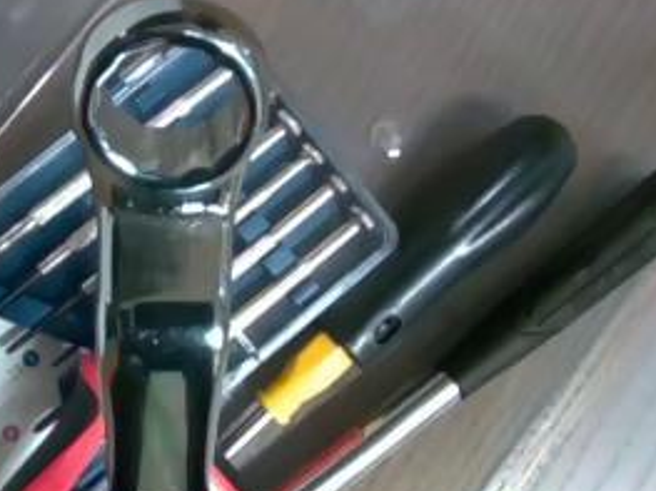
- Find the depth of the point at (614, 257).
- Looks like 8.6 inches.
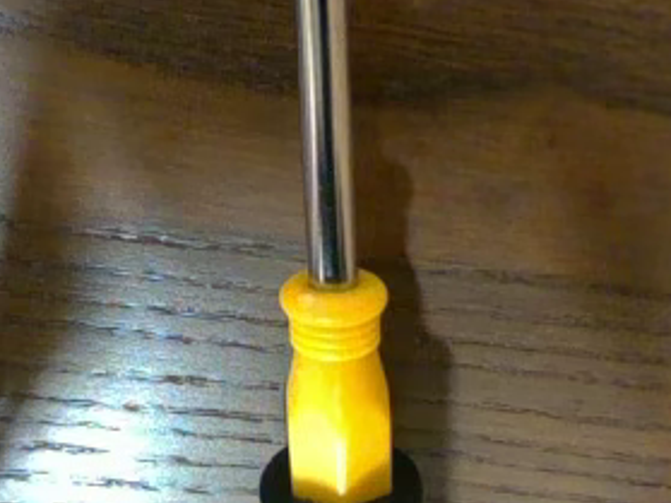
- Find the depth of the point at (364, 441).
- Looks like 3.1 inches.
